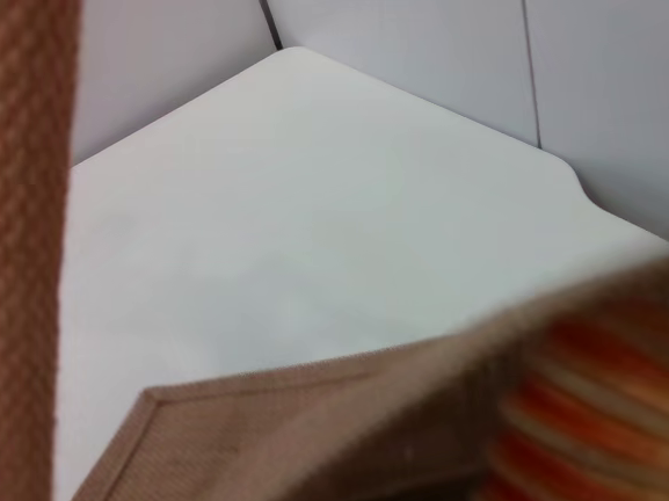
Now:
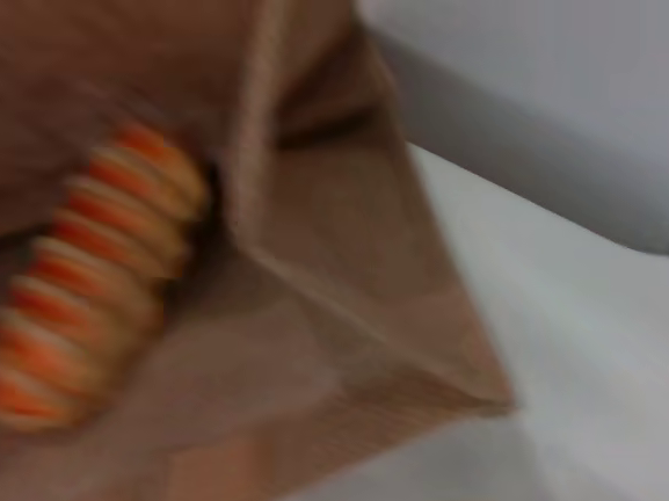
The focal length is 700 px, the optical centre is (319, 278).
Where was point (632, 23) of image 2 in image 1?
out of view
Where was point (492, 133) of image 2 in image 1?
out of view
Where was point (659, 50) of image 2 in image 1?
out of view
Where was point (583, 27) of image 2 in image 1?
out of view
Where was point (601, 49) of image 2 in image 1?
out of view
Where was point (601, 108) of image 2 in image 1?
out of view
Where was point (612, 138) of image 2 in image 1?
out of view
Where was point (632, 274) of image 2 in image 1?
out of view
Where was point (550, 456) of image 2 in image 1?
out of view
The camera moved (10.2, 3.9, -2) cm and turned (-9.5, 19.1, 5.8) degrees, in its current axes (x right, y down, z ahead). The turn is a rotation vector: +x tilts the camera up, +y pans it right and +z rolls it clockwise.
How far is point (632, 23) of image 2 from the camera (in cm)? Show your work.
Same point in image 1: out of view, so can't triangulate
Depth ≈ 27.5 cm
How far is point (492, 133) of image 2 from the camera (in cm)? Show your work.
Same point in image 1: out of view, so can't triangulate
Depth ≈ 37.1 cm
